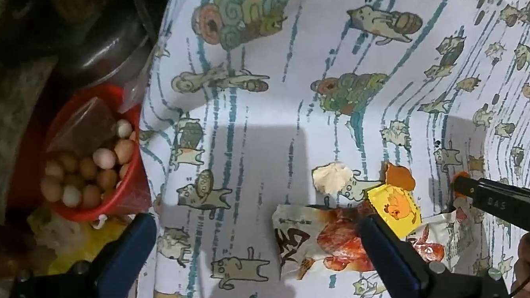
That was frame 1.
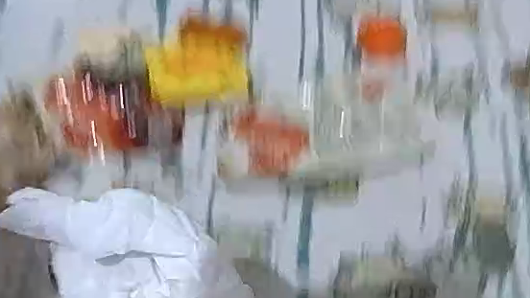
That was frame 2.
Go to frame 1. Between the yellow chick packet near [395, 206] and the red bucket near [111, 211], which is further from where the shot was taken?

Looks like the red bucket.

